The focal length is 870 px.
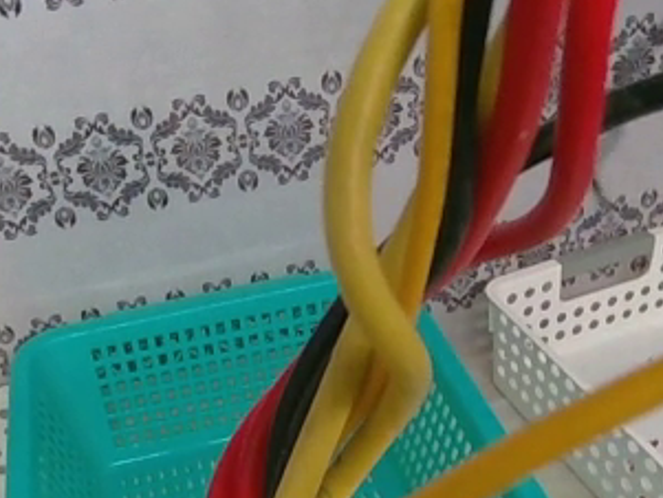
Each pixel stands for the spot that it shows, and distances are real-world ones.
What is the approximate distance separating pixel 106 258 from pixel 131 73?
0.410 ft

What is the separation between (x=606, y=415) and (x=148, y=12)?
478 mm

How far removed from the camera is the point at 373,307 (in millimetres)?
70

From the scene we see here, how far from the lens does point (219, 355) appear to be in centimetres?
58.7

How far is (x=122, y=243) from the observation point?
1.847ft

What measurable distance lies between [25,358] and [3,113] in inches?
5.95

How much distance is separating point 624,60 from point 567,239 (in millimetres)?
133

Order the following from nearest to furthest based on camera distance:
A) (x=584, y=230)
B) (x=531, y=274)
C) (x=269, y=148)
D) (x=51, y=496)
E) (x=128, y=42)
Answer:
(x=51, y=496) → (x=128, y=42) → (x=269, y=148) → (x=531, y=274) → (x=584, y=230)

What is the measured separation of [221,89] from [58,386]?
21.6 centimetres

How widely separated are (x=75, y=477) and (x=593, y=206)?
16.31 inches

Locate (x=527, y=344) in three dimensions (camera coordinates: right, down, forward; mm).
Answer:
(126, 63, 569)

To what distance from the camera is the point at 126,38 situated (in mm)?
501

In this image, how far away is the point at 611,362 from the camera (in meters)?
0.65

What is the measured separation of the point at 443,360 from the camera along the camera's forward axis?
20.13 inches

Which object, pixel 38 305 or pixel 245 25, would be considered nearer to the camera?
pixel 245 25

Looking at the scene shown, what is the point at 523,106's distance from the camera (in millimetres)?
68

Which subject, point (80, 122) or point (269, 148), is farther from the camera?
point (269, 148)

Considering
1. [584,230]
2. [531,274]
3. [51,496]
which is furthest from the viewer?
[584,230]

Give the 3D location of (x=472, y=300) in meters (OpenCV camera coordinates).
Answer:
(0.106, 0.040, 0.669)

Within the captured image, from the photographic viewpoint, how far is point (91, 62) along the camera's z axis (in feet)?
1.64

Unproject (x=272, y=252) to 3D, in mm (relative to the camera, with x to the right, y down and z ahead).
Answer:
(-42, 3, 601)

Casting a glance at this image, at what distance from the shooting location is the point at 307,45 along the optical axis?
1.759ft

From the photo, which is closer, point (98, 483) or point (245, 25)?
point (245, 25)
